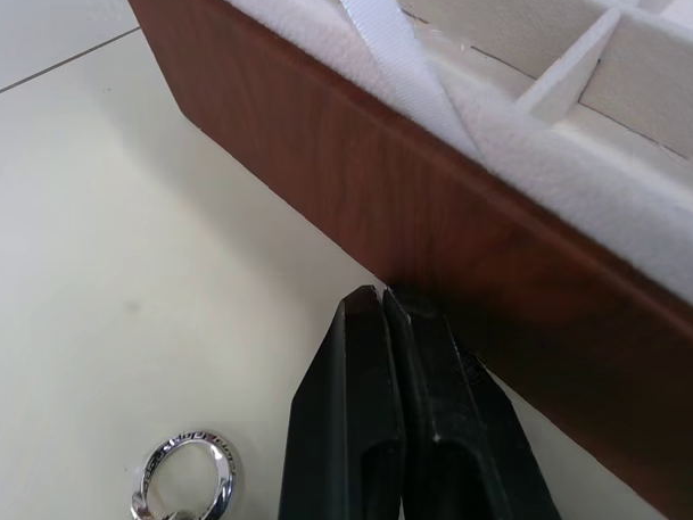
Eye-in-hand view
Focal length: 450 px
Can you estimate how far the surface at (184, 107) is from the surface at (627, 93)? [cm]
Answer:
11.4
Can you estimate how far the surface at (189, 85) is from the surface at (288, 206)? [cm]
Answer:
4.0
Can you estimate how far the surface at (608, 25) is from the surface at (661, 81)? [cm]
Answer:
1.7
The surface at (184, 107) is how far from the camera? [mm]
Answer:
127
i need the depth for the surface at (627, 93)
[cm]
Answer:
10.5
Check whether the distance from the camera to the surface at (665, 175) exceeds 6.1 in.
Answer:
No
